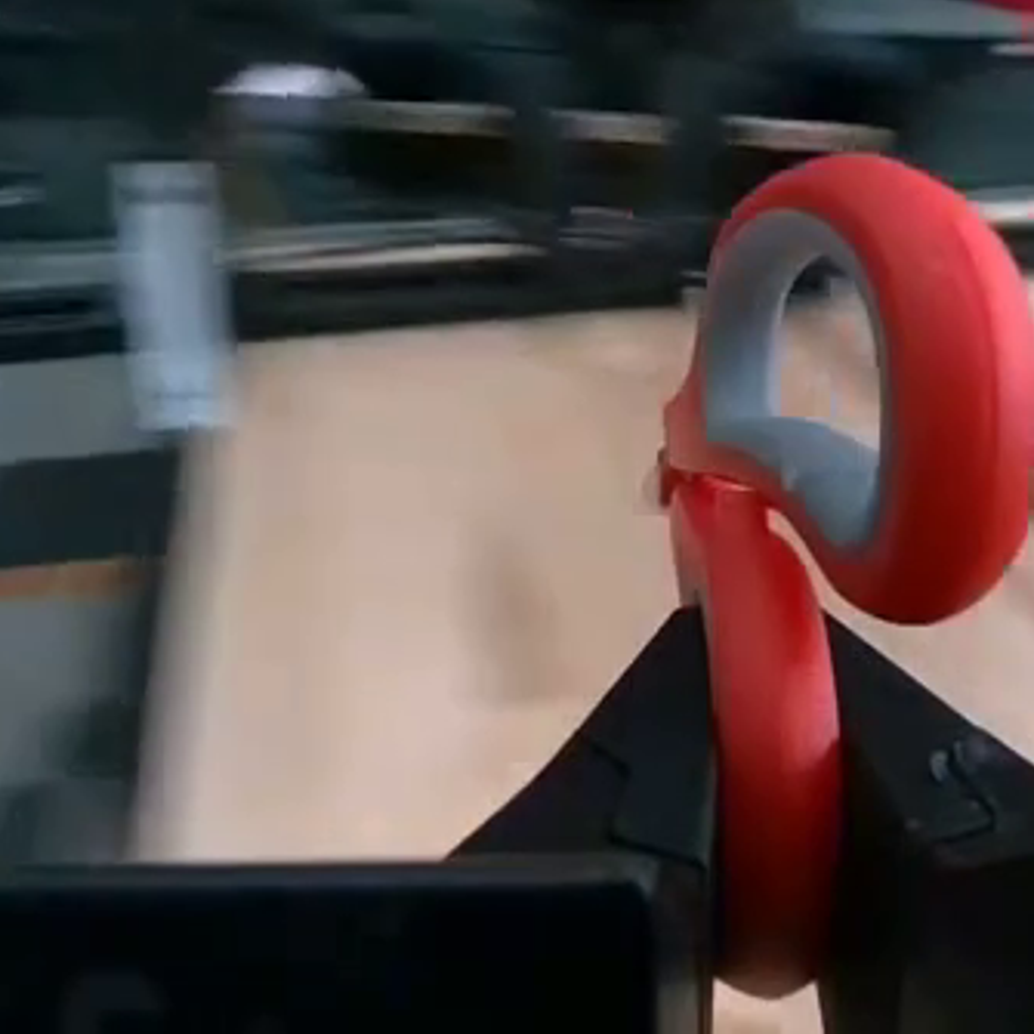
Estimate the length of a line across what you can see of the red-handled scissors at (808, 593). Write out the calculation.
Real size ≈ 5.4 cm
Endpoints: (722, 878), (934, 180)
Apparent size = √((934 − 722)² + (878 − 180)²) = 729 px
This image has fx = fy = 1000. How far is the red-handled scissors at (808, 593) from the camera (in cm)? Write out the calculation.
Depth = focal length × real size ÷ apparent size = 1000 × 5.4 ÷ 729 = 7.4 cm
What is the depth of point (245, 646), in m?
0.36
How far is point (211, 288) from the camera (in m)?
0.54
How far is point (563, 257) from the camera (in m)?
0.65
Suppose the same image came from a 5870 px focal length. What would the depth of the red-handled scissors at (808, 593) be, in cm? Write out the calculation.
Depth = focal length × real size ÷ apparent size = 5870 × 5.4 ÷ 729 = 43.5 cm
